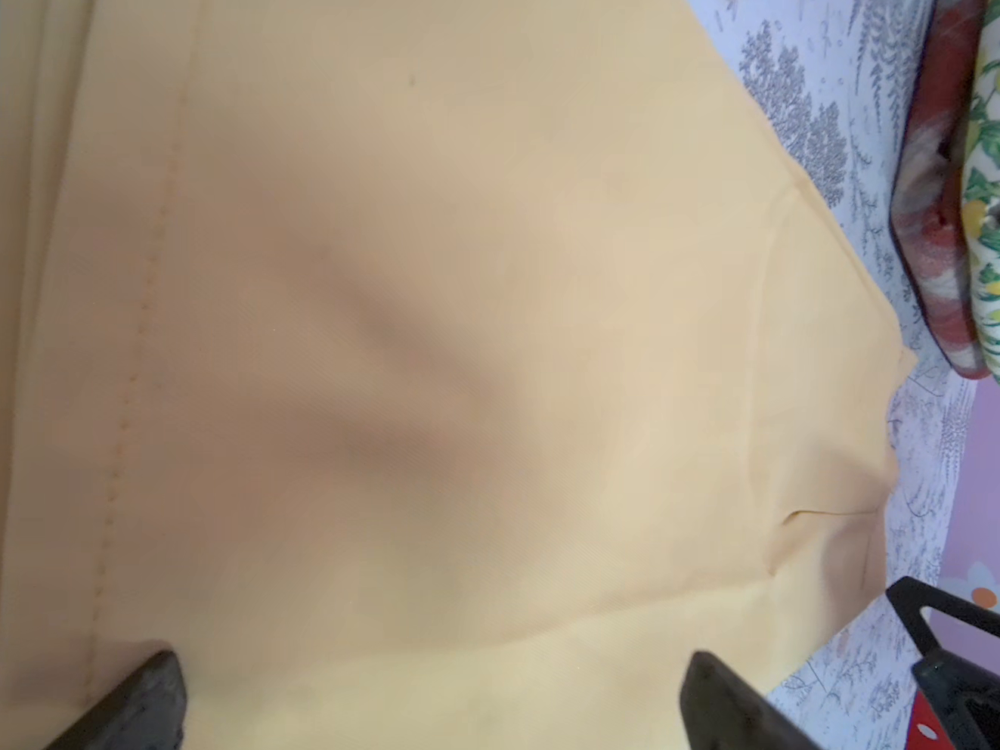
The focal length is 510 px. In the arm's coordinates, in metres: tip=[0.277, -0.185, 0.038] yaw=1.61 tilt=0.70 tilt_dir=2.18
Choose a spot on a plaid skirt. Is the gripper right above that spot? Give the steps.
Plaid skirt: pixel (933, 147)
Where the gripper would land: (366, 620)
Offset right in the picture ~ 0.362 m
Offset up in the picture ~ 0.157 m
Picture right, in the arm's axes = (cos(yaw), sin(yaw)) = (cos(1.61), sin(1.61)) = (-0.039, 0.999)
Picture up, in the arm's axes = (-sin(yaw), cos(yaw)) = (-0.999, -0.039)
Move = offset right * picture right + offset up * picture up = 0.362 * (-0.039, 0.999) + 0.157 * (-0.999, -0.039) = (-0.171, 0.356) m
Goal = tip + move = (0.277, -0.185) + (-0.171, 0.356) = (0.106, 0.171) m
Length of the move = sqrt((-0.171)**2 + 0.356**2) = 0.395 m
Lined up (within 0.02 m)? 0.395 >= 0.02, so no
